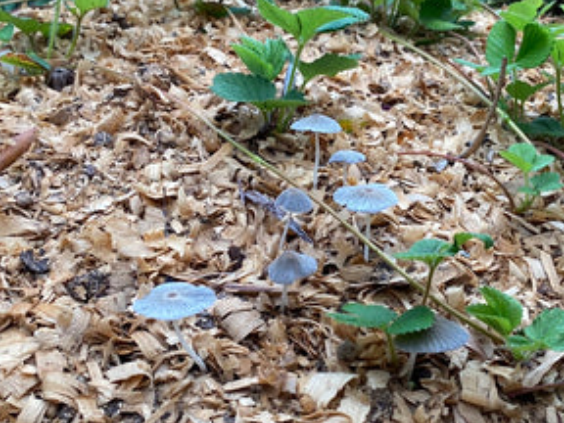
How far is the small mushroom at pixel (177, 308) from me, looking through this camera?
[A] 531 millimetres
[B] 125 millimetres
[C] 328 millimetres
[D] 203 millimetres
C
